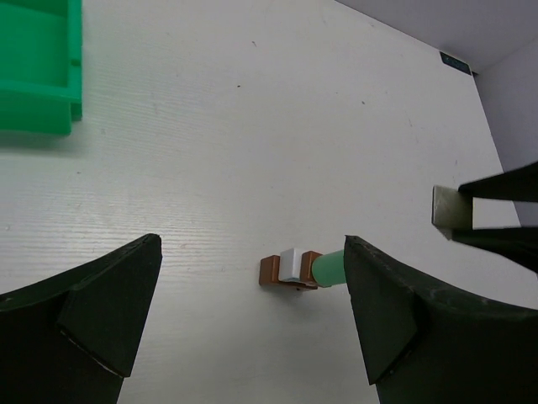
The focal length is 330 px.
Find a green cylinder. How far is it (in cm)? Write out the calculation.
Position in the image: (328, 267)
Opposite edges: (327, 254), (329, 286)
Span in pixels = sqrt((329 - 327)**2 + (286 - 254)**2) = 32 px
True span ~ 2.9 cm
Depth = focal length * true span / span in pixels = 330 * 2.9 / 32 = 29.9 cm
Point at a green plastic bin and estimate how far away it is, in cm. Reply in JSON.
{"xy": [39, 29], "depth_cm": 34.3}
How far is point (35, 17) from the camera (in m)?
0.344
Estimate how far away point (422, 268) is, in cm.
49.6
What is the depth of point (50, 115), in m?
0.289
